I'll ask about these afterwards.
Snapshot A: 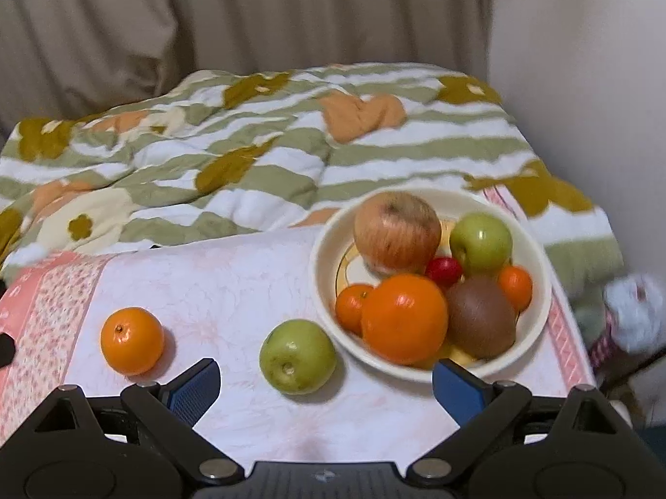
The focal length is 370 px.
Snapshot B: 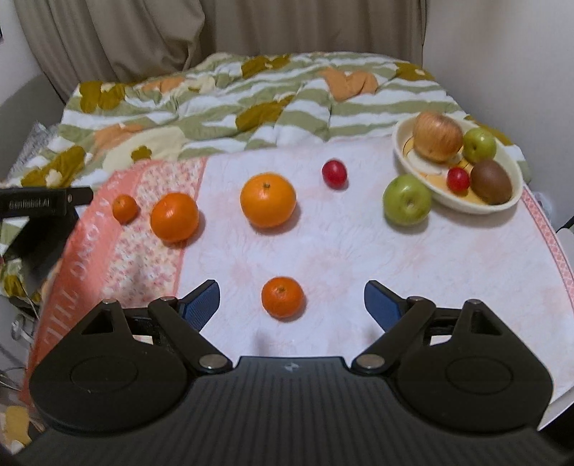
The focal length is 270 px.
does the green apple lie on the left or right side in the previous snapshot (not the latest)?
Right.

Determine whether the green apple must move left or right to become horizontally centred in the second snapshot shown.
Left.

